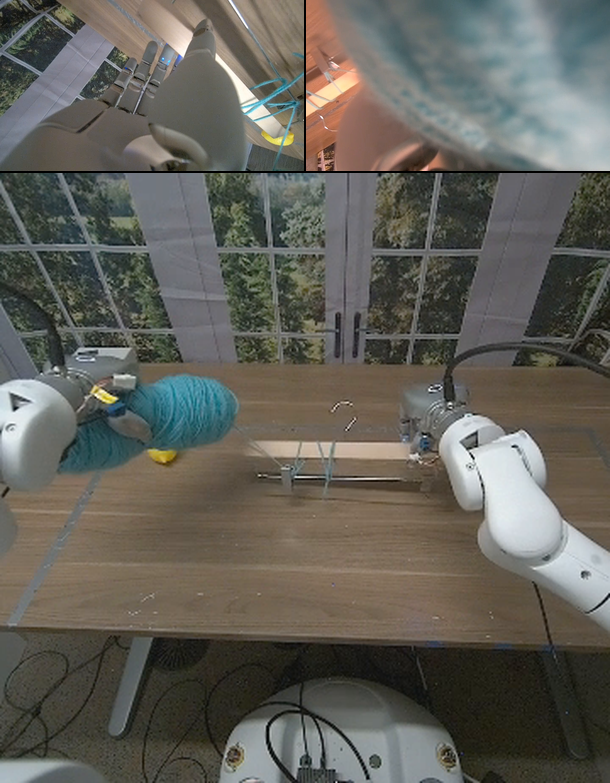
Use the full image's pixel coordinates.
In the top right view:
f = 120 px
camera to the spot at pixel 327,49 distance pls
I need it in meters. 0.273 m
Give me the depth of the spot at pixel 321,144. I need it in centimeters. 64.1 cm
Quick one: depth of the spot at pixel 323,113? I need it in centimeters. 44.1 cm
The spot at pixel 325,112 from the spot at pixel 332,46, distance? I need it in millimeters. 346 mm
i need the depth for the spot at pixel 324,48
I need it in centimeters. 26.7 cm
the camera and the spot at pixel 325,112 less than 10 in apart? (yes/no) no
